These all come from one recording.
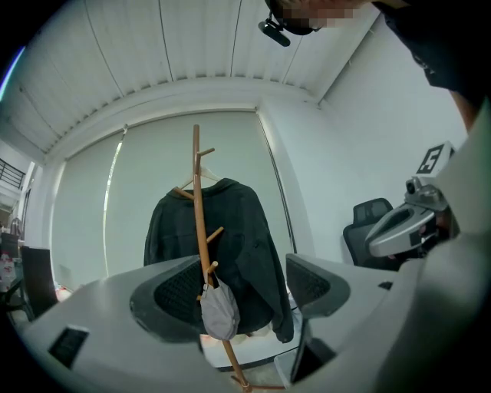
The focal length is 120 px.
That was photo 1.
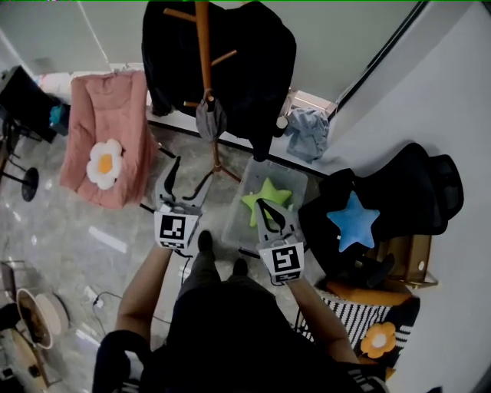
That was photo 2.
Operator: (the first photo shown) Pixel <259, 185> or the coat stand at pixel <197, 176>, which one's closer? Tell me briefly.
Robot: The closer one is the coat stand at pixel <197, 176>.
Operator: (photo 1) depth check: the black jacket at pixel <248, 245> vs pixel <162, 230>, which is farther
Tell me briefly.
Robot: pixel <162, 230>
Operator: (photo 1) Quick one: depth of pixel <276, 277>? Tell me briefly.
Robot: About 0.360 m from the camera.
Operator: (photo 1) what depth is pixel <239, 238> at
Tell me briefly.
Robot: Roughly 0.451 m from the viewpoint.
